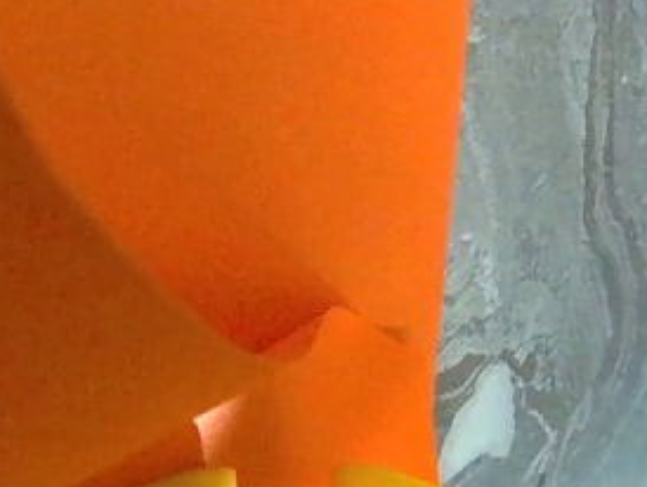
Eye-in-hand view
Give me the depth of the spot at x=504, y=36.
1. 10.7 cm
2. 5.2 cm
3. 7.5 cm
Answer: 1. 10.7 cm
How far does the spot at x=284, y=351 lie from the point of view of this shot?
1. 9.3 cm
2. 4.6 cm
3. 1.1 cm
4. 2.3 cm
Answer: 1. 9.3 cm
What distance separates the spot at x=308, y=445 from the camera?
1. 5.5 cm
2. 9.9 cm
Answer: 2. 9.9 cm
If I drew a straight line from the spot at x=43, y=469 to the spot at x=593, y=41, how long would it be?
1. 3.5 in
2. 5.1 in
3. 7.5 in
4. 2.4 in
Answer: 1. 3.5 in
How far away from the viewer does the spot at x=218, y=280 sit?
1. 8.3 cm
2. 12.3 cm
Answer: 1. 8.3 cm
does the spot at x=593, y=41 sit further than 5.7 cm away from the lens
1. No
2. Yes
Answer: 2. Yes
